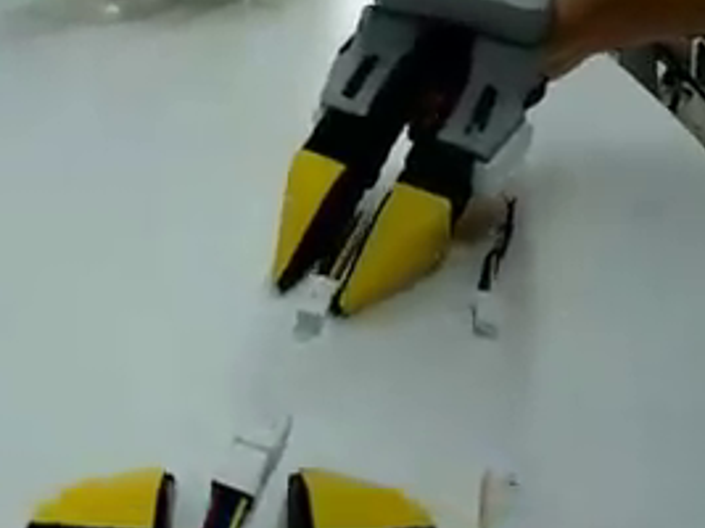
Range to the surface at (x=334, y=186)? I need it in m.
roughly 0.198 m

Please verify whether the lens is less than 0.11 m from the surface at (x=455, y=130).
no

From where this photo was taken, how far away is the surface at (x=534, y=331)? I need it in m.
roughly 0.191 m

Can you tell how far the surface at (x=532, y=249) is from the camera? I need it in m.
roughly 0.237 m

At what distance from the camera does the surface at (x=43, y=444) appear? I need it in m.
roughly 0.125 m

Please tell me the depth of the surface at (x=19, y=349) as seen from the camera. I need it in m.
roughly 0.149 m

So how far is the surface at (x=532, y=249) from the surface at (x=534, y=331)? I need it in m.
roughly 0.057 m

